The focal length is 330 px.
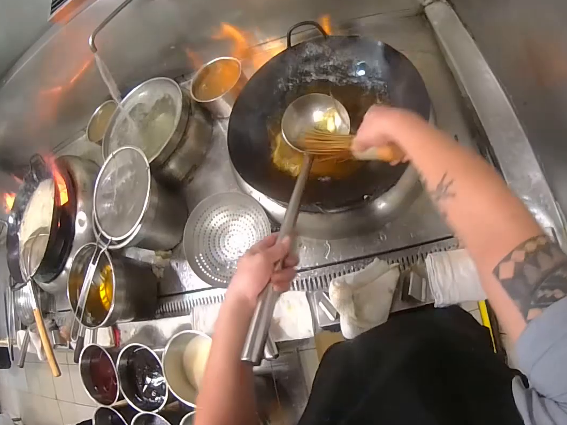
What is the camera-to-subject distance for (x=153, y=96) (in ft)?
3.081

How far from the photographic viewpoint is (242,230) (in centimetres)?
81.1

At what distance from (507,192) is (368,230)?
1.732ft

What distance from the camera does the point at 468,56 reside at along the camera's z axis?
2.408 ft

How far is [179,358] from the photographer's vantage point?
701mm

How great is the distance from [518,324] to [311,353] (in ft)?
4.136

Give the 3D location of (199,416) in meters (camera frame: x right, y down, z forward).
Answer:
(-0.123, 0.267, 0.369)

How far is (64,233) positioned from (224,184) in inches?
23.24

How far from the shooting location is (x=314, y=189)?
0.715 metres

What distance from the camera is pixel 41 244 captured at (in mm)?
855

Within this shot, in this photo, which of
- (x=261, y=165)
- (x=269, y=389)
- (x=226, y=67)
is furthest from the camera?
(x=269, y=389)

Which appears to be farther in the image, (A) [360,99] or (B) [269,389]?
(B) [269,389]

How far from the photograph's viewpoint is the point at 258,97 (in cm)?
74.1

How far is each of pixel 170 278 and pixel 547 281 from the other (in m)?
0.895

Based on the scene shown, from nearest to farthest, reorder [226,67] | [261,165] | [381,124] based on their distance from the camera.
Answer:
[381,124] → [261,165] → [226,67]

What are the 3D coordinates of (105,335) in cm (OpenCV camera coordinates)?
(-54.9, 35.4, 83.3)

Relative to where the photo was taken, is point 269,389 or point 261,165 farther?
point 269,389

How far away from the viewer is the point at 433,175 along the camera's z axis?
35.3 centimetres

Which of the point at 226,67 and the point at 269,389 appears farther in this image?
the point at 269,389

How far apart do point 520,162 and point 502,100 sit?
17.1cm

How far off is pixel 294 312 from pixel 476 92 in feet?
2.365

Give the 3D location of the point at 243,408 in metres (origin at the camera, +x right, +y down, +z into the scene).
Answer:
(-0.062, 0.257, 0.379)

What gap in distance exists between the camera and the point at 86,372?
2.357 ft
